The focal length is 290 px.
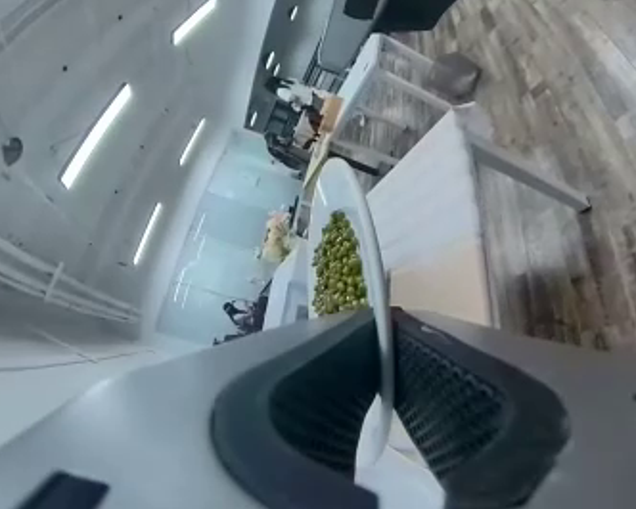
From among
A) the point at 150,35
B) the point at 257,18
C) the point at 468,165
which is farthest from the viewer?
the point at 257,18

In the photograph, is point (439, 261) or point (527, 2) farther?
point (527, 2)

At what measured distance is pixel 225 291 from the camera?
571.8cm

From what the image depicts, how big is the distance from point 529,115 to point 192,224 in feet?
18.525

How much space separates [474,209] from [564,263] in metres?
0.780

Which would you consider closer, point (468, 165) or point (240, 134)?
point (468, 165)

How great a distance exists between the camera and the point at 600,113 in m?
0.728

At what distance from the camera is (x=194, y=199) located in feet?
17.976

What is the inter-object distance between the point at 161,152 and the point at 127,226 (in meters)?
1.555

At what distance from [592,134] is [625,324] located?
2.454 feet

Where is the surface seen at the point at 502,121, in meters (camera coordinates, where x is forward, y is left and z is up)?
(1.294, -1.040, 0.713)

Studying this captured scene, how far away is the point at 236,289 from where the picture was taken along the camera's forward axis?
18.907 ft

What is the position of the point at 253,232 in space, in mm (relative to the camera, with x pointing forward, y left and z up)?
(5776, 1262, 407)

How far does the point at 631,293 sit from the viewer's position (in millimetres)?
639

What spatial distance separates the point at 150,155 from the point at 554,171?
20.462 ft

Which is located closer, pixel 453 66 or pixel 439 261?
pixel 439 261

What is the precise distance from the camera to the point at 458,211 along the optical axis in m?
0.531

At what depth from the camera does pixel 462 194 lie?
0.526 m

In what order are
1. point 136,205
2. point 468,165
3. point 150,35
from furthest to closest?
point 136,205 → point 150,35 → point 468,165

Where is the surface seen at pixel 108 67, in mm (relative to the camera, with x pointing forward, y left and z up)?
(2828, 2763, 2100)

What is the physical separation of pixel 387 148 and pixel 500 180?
168.2 cm

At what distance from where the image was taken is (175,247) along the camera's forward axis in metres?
5.411

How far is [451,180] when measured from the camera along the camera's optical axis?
1.870ft
